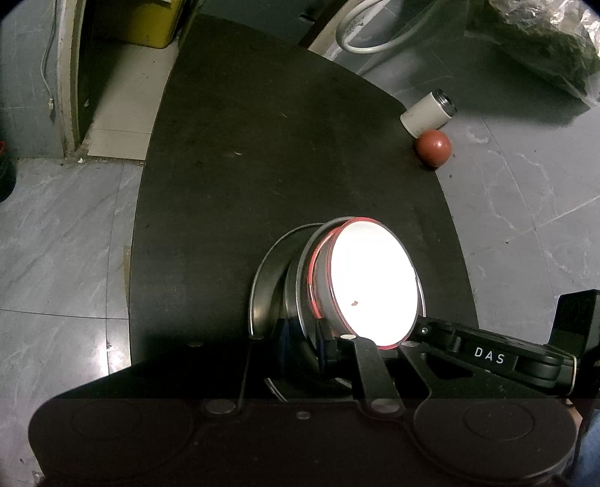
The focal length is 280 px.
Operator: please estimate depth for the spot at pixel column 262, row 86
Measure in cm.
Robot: 30.9 cm
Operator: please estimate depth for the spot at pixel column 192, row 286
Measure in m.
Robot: 0.189 m
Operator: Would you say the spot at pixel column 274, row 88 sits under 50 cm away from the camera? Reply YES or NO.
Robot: YES
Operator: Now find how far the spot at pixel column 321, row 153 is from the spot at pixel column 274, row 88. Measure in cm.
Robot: 11.4 cm
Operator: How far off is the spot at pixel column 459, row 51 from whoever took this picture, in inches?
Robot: 16.6 in
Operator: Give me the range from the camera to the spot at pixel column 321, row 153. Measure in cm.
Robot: 31.8 cm
